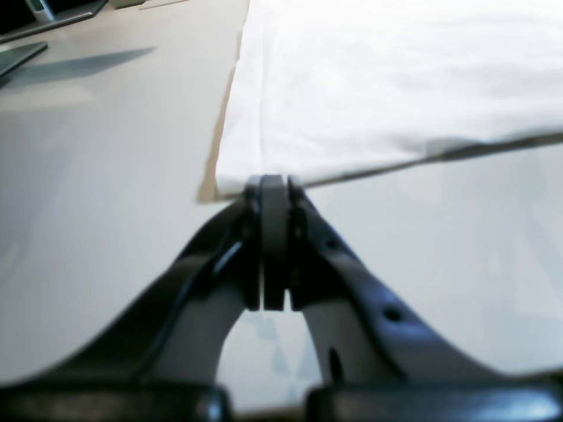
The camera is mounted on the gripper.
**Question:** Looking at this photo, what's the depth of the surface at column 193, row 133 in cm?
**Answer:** 27.7 cm

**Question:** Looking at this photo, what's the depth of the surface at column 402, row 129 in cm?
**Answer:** 21.0 cm

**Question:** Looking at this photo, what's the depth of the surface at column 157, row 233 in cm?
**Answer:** 19.5 cm

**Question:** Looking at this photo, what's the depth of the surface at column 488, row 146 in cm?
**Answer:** 19.0 cm

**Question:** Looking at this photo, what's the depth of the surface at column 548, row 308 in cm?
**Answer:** 12.4 cm

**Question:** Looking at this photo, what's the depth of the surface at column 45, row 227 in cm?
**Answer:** 22.7 cm

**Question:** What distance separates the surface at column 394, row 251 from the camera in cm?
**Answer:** 15.3 cm

